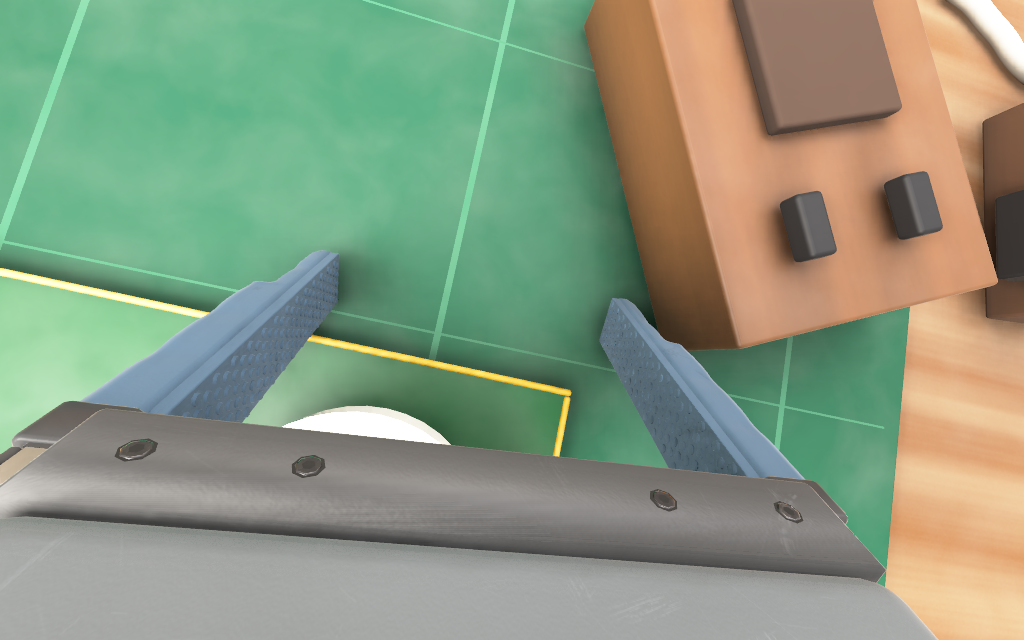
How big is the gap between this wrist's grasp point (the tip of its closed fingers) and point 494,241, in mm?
32

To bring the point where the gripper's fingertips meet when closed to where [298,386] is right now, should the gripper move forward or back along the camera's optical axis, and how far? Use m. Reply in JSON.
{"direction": "back", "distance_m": 0.020}

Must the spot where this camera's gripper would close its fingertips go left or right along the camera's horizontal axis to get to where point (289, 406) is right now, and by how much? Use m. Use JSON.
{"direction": "left", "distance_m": 0.078}

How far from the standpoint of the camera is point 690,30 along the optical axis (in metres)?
0.177

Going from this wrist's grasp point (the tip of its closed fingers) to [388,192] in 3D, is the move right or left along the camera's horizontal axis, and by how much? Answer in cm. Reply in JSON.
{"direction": "left", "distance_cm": 4.3}

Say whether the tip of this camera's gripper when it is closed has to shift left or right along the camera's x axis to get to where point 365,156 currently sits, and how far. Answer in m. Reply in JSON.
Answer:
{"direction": "left", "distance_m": 0.054}

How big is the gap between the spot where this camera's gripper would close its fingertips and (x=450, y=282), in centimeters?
1.7

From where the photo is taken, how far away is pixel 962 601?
0.820 ft

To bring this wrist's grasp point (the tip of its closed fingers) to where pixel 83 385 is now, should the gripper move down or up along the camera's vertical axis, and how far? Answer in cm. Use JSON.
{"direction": "down", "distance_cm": 3.6}

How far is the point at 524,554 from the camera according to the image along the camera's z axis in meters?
0.061

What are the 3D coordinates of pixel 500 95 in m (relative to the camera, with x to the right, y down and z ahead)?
(-0.006, -0.115, 0.225)

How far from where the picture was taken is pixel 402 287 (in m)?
0.208

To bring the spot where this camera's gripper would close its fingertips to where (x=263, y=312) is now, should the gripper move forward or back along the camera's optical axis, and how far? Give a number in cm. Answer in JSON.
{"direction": "back", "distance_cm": 7.6}

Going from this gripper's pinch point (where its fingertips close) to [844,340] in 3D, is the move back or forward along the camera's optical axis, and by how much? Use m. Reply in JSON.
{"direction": "forward", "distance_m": 0.037}

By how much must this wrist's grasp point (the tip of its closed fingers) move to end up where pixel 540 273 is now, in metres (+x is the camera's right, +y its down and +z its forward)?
(0.031, -0.014, 0.012)

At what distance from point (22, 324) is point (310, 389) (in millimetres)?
111

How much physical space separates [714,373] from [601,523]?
18.6cm

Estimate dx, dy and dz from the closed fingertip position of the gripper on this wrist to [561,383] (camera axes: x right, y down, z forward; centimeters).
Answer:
(4.1, 4.1, 0.9)

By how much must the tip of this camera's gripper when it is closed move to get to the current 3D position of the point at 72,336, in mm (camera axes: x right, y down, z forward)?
(-159, 16, -32)
